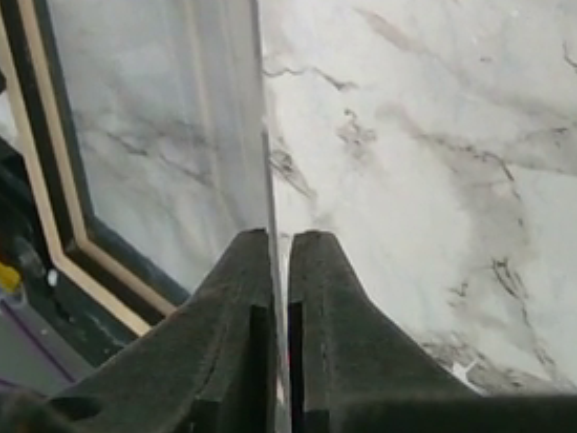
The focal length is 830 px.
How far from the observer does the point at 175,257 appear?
0.390 metres

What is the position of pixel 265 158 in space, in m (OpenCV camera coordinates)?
(-0.008, -0.021, 0.291)

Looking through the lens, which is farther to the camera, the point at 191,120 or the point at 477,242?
the point at 191,120

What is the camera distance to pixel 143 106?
0.339 metres

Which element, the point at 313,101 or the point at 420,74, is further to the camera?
the point at 313,101

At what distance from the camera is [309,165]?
0.909 feet

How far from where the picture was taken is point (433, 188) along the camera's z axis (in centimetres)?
23.9

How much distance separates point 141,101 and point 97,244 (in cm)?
12.0

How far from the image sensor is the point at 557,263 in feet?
0.717

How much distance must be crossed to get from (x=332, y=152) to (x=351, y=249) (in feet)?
0.124

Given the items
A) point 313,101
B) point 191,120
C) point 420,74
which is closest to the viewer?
point 420,74

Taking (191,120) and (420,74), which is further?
(191,120)

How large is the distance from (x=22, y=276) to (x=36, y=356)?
0.304 ft

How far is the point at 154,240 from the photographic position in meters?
0.396

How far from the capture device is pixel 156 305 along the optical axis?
0.409 m

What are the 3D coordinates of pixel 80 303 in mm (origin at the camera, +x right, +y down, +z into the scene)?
(-124, 51, 505)

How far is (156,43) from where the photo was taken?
308mm

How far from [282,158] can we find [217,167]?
0.042 m

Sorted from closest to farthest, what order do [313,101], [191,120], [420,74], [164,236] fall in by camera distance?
[420,74], [313,101], [191,120], [164,236]

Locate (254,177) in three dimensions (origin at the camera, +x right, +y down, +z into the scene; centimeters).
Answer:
(-1.2, -1.5, 30.5)

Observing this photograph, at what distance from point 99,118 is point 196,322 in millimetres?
291

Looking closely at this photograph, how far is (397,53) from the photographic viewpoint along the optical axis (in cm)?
22.3
